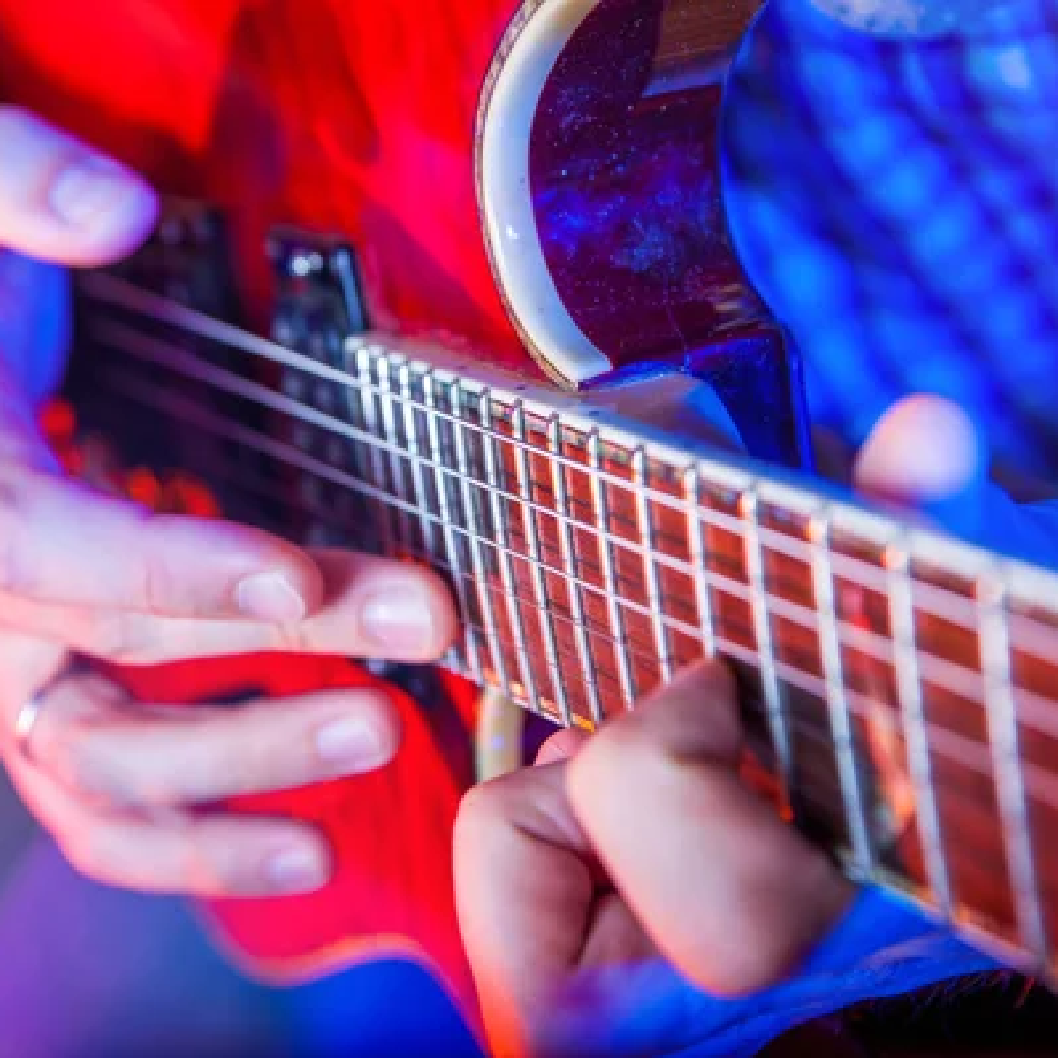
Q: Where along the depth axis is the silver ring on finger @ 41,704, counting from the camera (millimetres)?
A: Looks like 356mm.
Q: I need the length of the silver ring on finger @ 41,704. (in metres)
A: It comes to about 0.019m.
